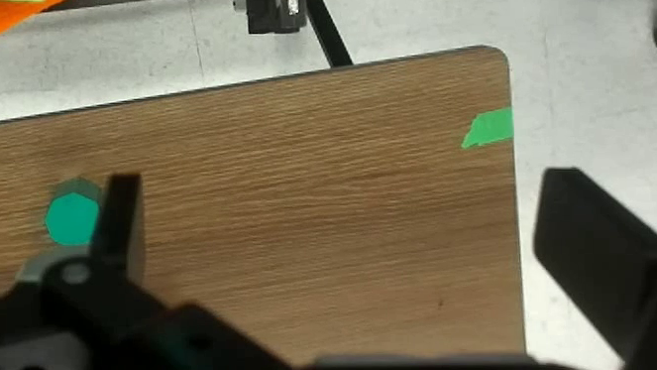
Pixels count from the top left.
Need the farther of pixel <481, 146> and pixel <61, 152> from the camera.
pixel <481, 146>

Give me the range from the camera to pixel <344, 319>.
approx. 601 millimeters

What's the distance from my viewpoint to pixel <468, 367>?
approx. 104 millimeters

Is pixel <629, 119> less than 600 millimeters out from the lens? True or false?
false

Which object, pixel <329, 102> or pixel <656, 205>, has more distance to the camera?
pixel <656, 205>

